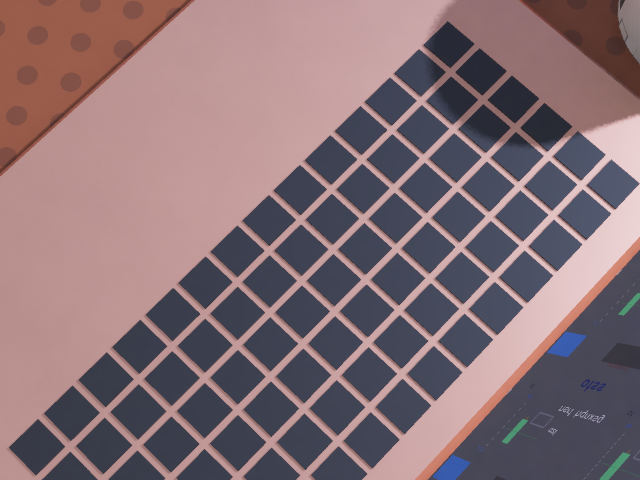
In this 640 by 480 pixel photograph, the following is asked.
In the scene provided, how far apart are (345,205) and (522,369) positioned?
0.101m

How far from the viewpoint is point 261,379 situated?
1.703ft

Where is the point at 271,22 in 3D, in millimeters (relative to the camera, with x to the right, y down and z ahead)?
(-22, -97, 568)

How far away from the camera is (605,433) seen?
437 millimetres

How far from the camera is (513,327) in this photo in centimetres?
52.7

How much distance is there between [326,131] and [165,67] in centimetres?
7.7

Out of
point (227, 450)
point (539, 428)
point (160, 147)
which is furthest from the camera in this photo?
point (160, 147)

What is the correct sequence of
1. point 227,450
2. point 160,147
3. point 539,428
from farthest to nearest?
1. point 160,147
2. point 227,450
3. point 539,428

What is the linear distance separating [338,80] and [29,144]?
13.9 cm

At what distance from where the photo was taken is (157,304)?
52.8 cm

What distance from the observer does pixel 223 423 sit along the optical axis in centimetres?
51.5

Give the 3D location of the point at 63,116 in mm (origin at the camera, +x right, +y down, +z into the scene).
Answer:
(-112, -54, 556)

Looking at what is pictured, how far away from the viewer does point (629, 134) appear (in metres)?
0.554

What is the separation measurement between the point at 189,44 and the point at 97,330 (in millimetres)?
134

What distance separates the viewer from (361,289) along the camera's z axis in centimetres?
53.1

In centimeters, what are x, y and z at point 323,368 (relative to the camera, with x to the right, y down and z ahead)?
(0.1, 5.3, 52.1)

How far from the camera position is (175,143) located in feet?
1.806

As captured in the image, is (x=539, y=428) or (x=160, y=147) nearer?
(x=539, y=428)

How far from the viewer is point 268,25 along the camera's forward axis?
56.8 centimetres

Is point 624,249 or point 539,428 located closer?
point 539,428

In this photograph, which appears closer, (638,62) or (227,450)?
(227,450)

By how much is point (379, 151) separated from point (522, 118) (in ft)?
0.212

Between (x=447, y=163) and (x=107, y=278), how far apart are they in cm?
15.3
